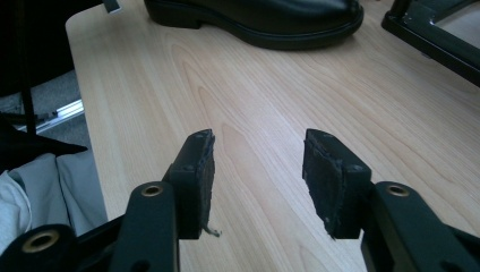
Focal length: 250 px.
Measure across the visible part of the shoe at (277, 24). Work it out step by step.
Real size ≈ 24.6 cm
Opposite edges: (164, 24), (359, 24)
Apparent size = 359 - 164 = 195 px
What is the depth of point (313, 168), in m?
0.092
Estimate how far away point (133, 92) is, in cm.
28.2
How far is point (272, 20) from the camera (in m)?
0.272
